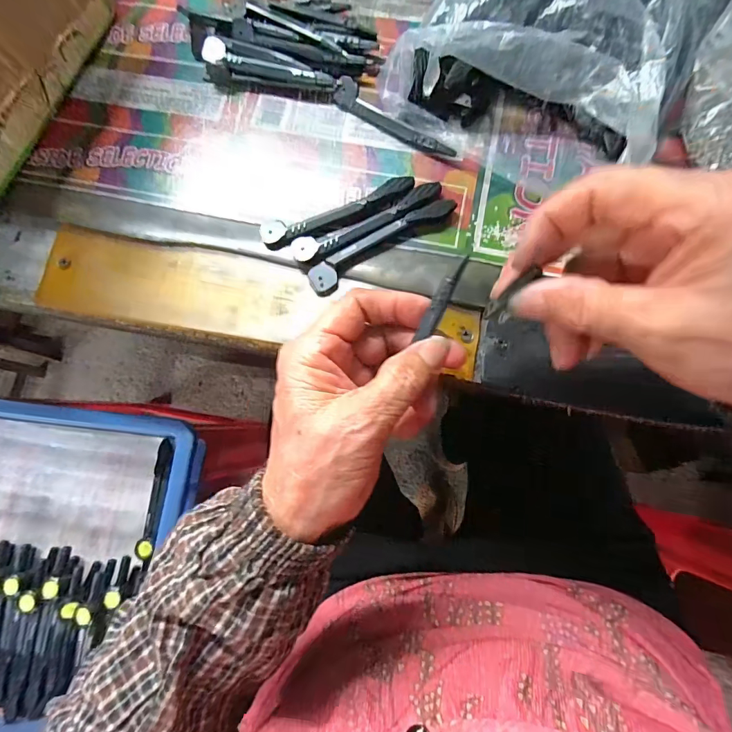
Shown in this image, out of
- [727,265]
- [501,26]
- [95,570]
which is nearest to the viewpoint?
[727,265]

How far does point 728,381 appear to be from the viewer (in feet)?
0.452

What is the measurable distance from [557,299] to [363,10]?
0.295 m

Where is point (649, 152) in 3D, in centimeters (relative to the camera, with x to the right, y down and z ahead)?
(17.9, -13.5, 24.8)

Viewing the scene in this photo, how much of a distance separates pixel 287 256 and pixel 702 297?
0.691 feet

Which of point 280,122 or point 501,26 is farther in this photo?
point 280,122

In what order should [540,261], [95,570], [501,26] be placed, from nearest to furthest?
[540,261], [501,26], [95,570]

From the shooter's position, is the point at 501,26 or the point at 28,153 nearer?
the point at 501,26

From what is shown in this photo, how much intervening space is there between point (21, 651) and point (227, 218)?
42.4 cm

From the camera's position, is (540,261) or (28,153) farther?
(28,153)

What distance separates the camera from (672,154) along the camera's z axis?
0.896 feet

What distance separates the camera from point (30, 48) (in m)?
0.235

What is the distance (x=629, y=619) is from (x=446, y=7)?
0.457 metres

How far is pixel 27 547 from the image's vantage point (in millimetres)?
377

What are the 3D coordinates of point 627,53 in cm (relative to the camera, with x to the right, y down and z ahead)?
(16.2, -19.3, 24.2)

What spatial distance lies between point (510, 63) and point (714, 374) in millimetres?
225

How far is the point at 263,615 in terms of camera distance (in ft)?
0.571

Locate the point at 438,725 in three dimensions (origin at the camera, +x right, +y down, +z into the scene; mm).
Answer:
(37, 183, 199)

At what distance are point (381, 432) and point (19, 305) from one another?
0.266 m

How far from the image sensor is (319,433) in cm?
16.8

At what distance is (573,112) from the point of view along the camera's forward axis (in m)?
0.271

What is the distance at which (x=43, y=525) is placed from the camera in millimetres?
394

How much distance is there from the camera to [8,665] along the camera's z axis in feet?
1.153
